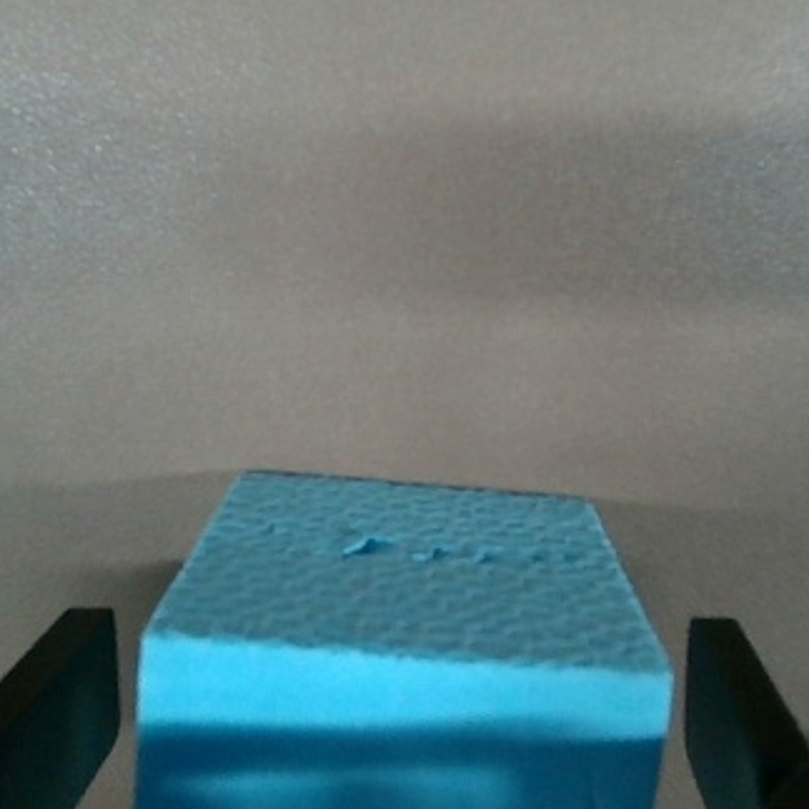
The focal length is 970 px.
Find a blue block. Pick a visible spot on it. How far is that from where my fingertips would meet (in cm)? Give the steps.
Where the fingertips would meet: pixel (402, 665), depth ≈ 16.4 cm
Blue block: pixel (409, 682), depth ≈ 10.6 cm
Ahead = object depth - fingertip depth = 10.6 - 16.4 = -5.8 cm
Right of the fingertips ≈ 0.4 cm
Down from the fingertips ≈ -2.0 cm
Distance = √(ahead² + right² + down²) = √((-5.8)² + 0.4² + (-2.0)²) = 6.1 cm
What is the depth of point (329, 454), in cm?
16.3
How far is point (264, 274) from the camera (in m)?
0.159
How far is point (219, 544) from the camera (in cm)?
13.0
